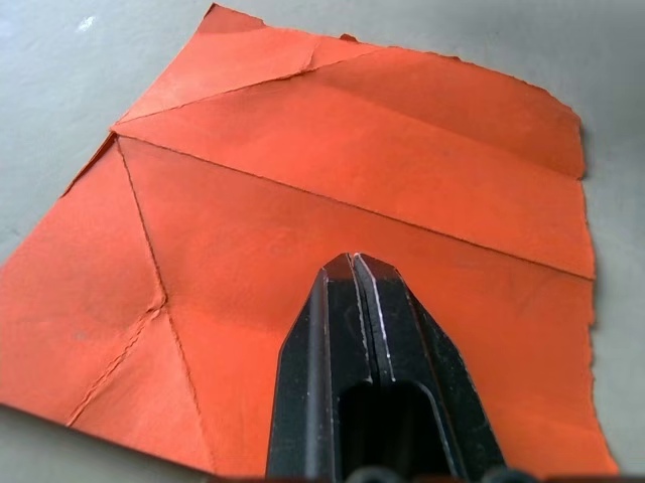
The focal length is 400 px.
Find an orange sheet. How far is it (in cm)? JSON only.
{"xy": [283, 150], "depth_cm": 11.9}
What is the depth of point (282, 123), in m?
0.125
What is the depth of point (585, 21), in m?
0.166
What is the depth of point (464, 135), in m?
0.130
